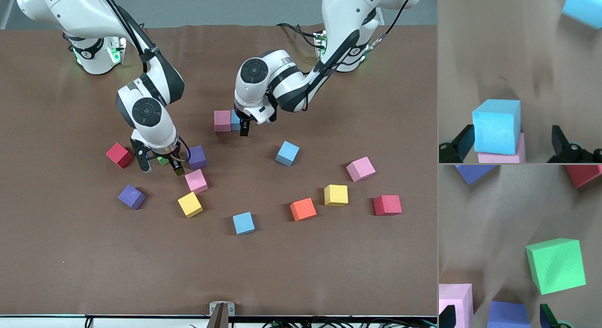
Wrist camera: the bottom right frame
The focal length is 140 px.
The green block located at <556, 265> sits 3.5 inches from the gripper's fingertips.
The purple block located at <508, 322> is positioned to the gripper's right.
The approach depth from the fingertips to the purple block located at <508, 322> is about 1.1 inches.
